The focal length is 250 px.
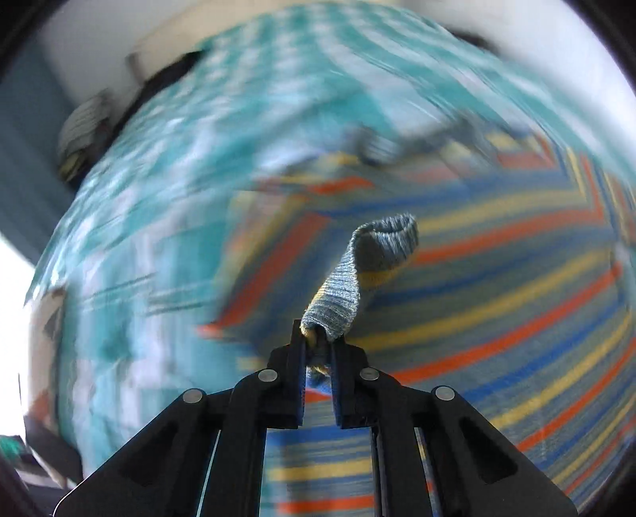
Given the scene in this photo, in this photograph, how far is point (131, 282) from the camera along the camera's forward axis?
0.21 metres

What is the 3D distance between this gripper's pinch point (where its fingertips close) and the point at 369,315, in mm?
38

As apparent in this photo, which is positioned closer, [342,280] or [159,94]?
[342,280]

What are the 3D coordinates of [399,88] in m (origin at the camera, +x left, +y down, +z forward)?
(-0.123, -0.250, 0.267)

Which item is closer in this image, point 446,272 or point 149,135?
point 446,272

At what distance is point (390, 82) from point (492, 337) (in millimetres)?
364

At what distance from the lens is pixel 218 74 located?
0.74 metres

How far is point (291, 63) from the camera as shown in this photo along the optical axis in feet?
1.84

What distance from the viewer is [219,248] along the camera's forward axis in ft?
0.66

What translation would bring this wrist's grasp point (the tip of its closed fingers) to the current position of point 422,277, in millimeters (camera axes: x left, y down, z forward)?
(-71, -26, 17)

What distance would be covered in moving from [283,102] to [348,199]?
280 mm

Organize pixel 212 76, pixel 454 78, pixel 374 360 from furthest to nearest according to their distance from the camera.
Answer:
pixel 212 76, pixel 454 78, pixel 374 360

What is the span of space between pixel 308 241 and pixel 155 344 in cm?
15.8

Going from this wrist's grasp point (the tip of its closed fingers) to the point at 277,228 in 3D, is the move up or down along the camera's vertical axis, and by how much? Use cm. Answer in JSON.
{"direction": "up", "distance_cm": 6.3}

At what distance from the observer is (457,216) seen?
16.1cm

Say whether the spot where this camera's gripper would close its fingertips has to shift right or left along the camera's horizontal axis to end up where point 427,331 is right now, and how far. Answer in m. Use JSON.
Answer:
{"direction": "right", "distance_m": 0.068}

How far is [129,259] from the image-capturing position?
22.7 centimetres

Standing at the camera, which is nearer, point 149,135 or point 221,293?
point 221,293

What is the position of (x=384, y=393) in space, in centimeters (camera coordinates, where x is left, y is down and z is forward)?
(-2.2, 4.0, 6.6)

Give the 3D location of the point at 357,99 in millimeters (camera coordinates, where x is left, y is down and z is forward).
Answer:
(-58, -220, 272)

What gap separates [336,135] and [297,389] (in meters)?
0.25

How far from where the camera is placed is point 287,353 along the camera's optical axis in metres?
0.09

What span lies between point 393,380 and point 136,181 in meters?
0.50

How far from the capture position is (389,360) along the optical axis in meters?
0.13

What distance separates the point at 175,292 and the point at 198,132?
0.34m

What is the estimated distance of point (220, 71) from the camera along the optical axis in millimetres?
753

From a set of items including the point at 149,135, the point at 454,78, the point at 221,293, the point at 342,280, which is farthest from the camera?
the point at 149,135
